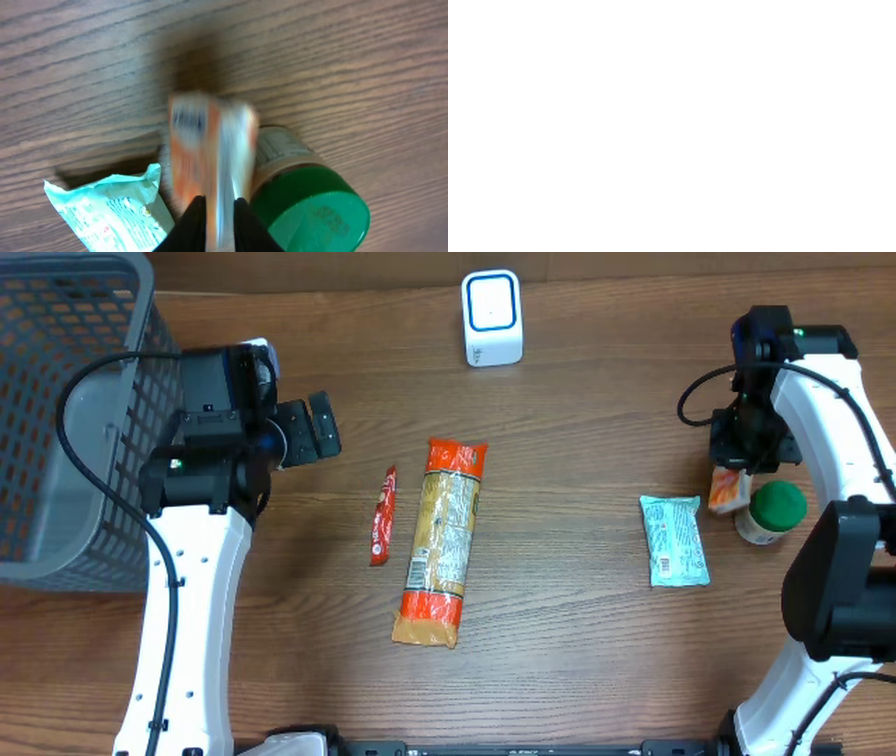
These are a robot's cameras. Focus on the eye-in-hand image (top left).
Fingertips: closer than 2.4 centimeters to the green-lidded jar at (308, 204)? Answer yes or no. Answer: No.
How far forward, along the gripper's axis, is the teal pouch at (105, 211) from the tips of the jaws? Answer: 4.8 centimeters.
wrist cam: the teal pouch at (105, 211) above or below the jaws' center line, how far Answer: 5.1 centimeters down.
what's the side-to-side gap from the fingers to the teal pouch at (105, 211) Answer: 8.2 centimeters left.
